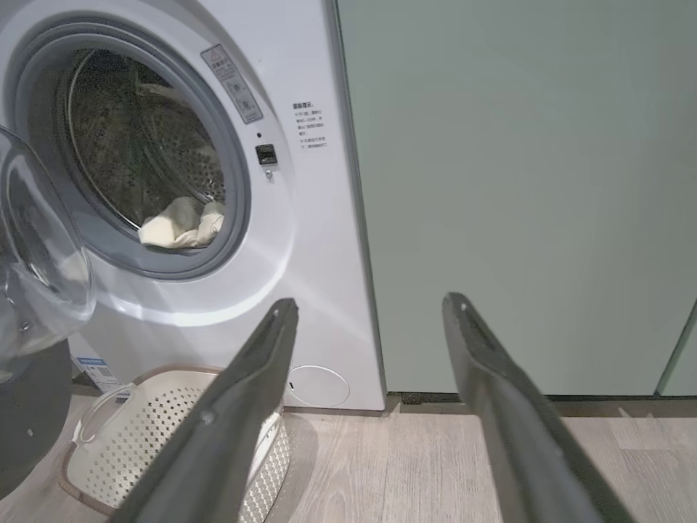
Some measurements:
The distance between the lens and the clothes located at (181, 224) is 62.5 cm.
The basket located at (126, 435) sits 60.6 cm from the camera.
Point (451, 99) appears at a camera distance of 35.2 cm.
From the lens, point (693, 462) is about 50.7 cm away.
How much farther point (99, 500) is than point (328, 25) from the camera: 15.5 cm.
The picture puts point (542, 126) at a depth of 35.2 cm.
